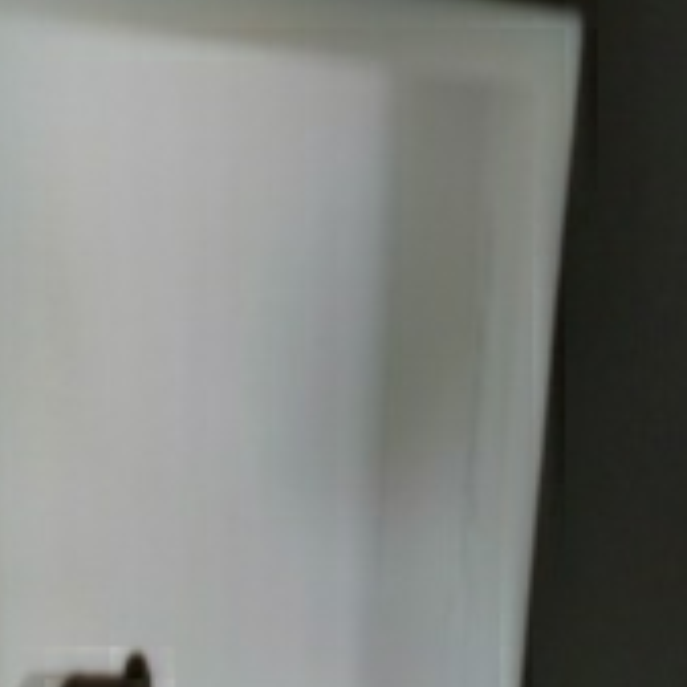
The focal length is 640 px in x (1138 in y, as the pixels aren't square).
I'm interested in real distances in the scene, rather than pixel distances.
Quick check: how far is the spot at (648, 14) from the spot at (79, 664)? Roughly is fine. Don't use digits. eight inches
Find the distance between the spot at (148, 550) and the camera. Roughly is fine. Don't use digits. eight inches
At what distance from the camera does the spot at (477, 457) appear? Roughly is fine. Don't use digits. eight inches
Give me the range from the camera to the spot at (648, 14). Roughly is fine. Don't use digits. seven inches
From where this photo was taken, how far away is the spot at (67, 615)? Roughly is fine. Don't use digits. nine inches
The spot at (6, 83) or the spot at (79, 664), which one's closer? the spot at (6, 83)
